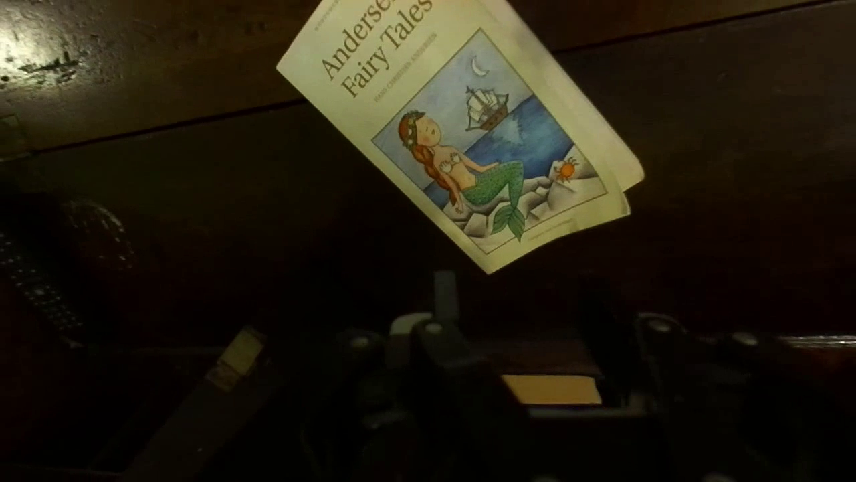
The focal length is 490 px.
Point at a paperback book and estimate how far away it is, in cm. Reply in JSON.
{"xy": [462, 140], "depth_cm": 30.8}
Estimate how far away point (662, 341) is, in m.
0.12
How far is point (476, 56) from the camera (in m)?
0.28
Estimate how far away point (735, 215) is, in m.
0.32
